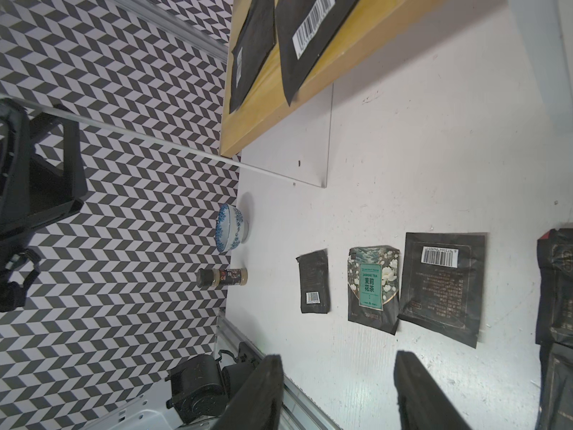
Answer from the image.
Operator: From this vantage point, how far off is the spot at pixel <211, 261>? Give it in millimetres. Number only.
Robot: 730
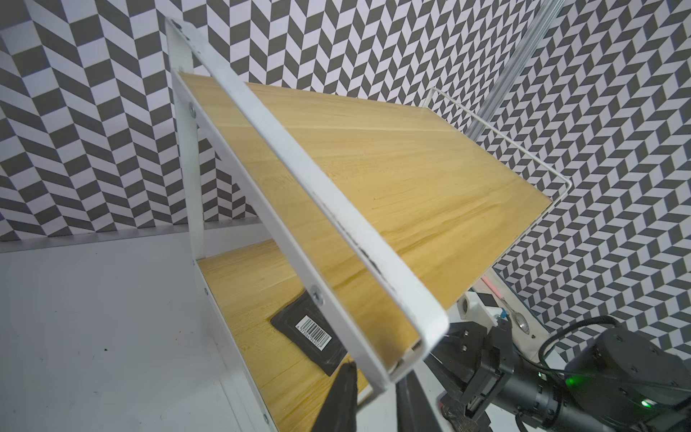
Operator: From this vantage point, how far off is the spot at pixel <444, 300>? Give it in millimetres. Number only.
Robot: 115
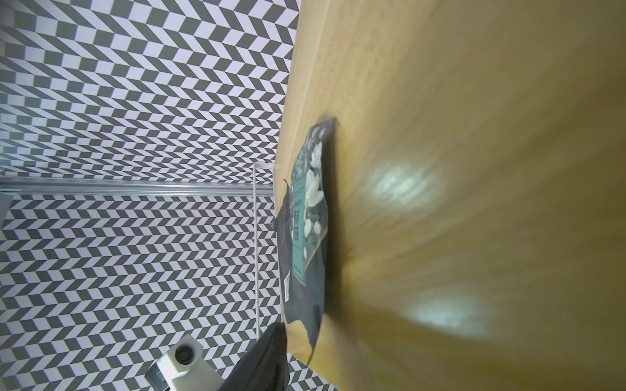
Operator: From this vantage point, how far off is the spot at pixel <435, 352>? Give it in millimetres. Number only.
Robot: 46
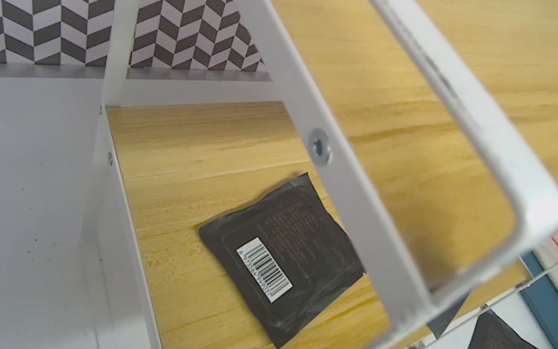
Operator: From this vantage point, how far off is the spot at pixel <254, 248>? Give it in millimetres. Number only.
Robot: 267
